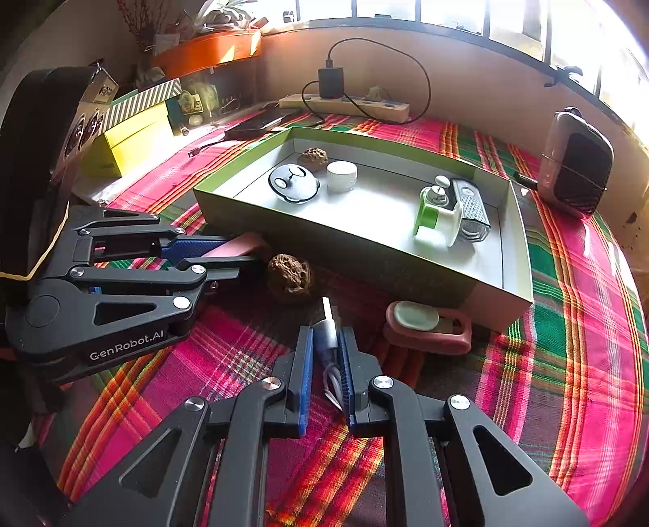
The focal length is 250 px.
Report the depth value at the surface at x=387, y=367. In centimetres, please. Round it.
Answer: Around 12 centimetres.
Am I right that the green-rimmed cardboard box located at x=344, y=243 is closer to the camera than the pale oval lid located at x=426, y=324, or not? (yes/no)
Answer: No.
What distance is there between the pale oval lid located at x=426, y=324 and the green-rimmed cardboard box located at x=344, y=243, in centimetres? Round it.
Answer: Just about 6 centimetres.
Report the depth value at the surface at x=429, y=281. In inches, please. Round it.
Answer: Roughly 5 inches.
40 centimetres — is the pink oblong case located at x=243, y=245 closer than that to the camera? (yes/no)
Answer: Yes.
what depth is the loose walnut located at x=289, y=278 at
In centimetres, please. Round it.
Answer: Looks like 13 centimetres.
